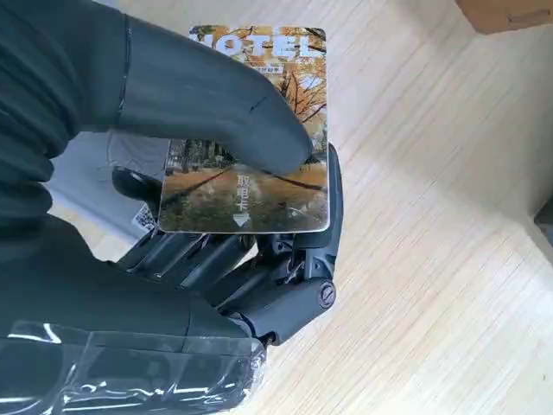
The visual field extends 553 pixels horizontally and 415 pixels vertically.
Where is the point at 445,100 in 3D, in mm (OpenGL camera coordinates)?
(115, 73, -246)

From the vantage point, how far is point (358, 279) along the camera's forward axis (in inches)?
10.43

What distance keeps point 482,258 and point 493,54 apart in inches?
6.16

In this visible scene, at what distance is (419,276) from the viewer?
0.28 metres

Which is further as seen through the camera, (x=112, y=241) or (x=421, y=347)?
(x=421, y=347)

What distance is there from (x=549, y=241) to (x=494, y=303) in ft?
0.23

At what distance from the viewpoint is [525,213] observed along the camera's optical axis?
0.957ft

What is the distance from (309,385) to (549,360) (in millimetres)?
259

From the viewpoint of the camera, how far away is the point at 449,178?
263mm

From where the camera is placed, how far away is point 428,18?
8.97 inches

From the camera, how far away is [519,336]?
329 millimetres

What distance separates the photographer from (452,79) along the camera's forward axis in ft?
0.80

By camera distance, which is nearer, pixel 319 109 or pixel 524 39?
pixel 319 109

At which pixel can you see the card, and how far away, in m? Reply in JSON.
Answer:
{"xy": [242, 197], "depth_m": 0.120}

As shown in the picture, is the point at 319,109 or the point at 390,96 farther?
the point at 390,96

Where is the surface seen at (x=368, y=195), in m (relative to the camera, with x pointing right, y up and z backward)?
(0.063, 0.008, -0.249)

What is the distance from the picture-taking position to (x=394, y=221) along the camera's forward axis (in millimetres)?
260

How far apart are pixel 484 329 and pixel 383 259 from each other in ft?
0.45
